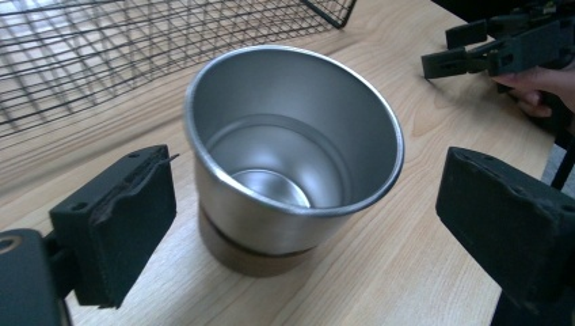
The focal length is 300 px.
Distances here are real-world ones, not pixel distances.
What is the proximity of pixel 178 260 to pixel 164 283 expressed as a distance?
12 millimetres

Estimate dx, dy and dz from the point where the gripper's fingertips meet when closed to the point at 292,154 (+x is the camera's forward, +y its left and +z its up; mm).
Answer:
(47, 7, 7)

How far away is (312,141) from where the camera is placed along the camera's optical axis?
15.1cm

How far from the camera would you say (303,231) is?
9.4 centimetres

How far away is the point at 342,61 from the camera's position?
28.5 cm

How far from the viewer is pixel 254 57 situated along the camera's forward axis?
123 millimetres

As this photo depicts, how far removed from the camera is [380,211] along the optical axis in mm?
191

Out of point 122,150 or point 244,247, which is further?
point 122,150

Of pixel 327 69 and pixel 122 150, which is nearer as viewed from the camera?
pixel 327 69

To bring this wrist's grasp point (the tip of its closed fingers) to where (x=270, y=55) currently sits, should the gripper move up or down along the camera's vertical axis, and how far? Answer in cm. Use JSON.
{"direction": "up", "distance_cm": 4.8}

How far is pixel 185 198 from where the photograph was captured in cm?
16.5

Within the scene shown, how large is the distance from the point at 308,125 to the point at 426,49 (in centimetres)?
27.1

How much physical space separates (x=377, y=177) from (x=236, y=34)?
211 mm

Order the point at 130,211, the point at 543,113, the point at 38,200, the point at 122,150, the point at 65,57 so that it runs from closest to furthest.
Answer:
the point at 130,211 → the point at 38,200 → the point at 122,150 → the point at 65,57 → the point at 543,113

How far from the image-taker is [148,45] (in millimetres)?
229

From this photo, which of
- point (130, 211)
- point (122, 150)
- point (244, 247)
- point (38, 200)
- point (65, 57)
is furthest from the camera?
point (65, 57)

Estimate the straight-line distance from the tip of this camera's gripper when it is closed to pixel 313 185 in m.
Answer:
0.05

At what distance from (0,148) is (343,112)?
182 mm

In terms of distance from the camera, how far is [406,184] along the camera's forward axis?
21.0 cm

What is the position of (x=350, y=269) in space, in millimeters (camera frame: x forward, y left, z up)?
(163, -35, -59)

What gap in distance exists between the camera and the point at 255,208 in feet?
0.28

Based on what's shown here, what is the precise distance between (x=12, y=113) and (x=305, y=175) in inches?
6.82

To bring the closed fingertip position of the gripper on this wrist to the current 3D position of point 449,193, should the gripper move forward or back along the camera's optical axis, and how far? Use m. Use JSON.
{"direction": "back", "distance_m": 0.025}

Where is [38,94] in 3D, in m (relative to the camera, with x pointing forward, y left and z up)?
(0.181, 0.155, 0.043)

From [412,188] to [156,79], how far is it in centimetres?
20.0

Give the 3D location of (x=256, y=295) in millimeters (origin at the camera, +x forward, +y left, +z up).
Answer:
(145, 15, -65)
